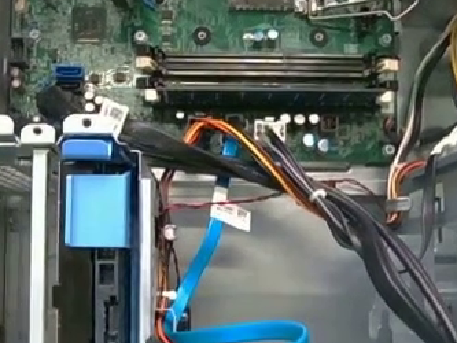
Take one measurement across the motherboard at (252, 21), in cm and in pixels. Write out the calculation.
Actual size ≈ 24.2 cm
Opposite edges: (14, 10), (394, 29)
Size in pixels = √((394 - 14)² + (29 - 10)²) = 380 px
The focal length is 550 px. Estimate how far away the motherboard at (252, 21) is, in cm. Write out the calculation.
Depth = focal length · actual size / size in pixels = 550 · 24.2 / 380 = 35.0 cm
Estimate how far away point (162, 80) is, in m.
0.334
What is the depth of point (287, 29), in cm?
34.7
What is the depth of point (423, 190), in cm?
28.0
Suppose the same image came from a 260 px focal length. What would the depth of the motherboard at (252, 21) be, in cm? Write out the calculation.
Depth = focal length · actual size / size in pixels = 260 · 24.2 / 380 = 16.6 cm
